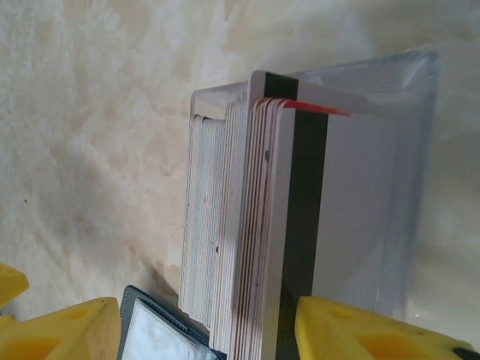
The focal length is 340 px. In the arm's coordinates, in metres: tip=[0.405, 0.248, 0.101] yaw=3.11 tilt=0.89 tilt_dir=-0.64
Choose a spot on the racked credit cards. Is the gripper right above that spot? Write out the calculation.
Racked credit cards: pixel (240, 234)
Going straight down, the gripper lands at: (226, 306)
Gap right in the picture: about 0.004 m
Gap up in the picture: about 0.022 m
Picture right, in the arm's axes = (cos(yaw), sin(yaw)) = (cos(3.11), sin(3.11)) = (-1.000, 0.032)
Picture up, in the arm's axes = (-sin(yaw), cos(yaw)) = (-0.032, -1.000)
Move = gap right * picture right + gap up * picture up = 0.004 * (-1.000, 0.032) + 0.022 * (-0.032, -1.000) = (-0.005, -0.022) m
New position = tip + move = (0.405, 0.248) + (-0.005, -0.022) = (0.400, 0.226) m
Length of the move = sqrt((-0.005)^2 + (-0.022)^2) = 0.023 m
Lined up (within 0.02 m)? 0.023 >= 0.02, so no
